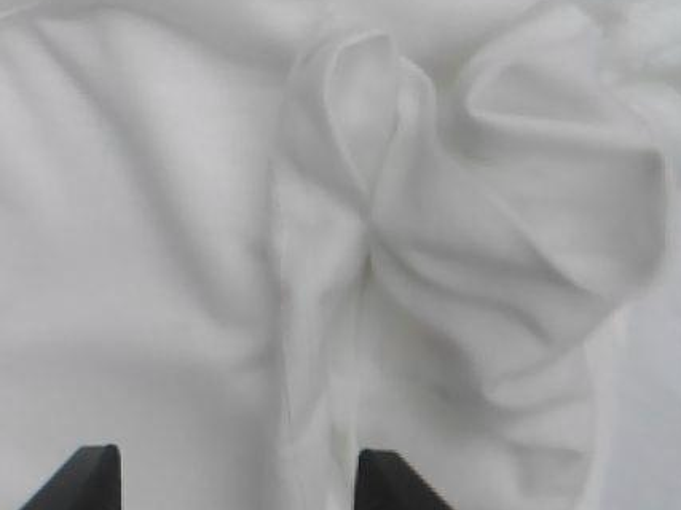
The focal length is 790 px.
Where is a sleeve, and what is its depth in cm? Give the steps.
Pixel: (472, 214)
Opposite edges: (281, 139), (658, 270)
Apparent span = sqrt((658 - 281)^2 + (270 - 139)^2) = 399 px
True span ≈ 8.2 cm
Distance from the camera = focal length * true span / apparent span = 790 * 8.2 / 399 = 16.2 cm
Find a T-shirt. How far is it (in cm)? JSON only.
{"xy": [249, 219], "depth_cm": 18.8}
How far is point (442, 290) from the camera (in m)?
0.175
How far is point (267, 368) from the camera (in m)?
0.197
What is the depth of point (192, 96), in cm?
18.5
